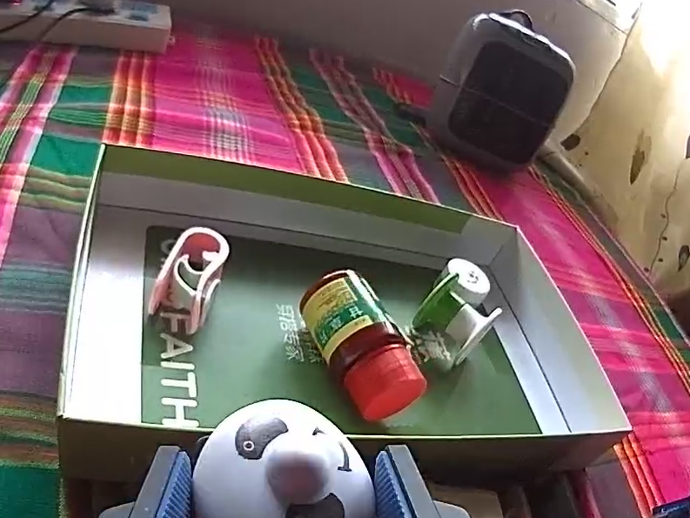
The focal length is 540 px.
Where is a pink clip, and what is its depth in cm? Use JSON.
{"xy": [190, 274], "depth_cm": 21.7}
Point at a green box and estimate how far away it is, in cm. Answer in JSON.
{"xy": [533, 400], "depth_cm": 25.4}
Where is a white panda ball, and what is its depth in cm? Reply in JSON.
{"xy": [282, 490], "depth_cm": 10.5}
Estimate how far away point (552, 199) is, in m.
0.479
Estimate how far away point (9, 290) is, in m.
0.200
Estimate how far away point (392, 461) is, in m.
0.110
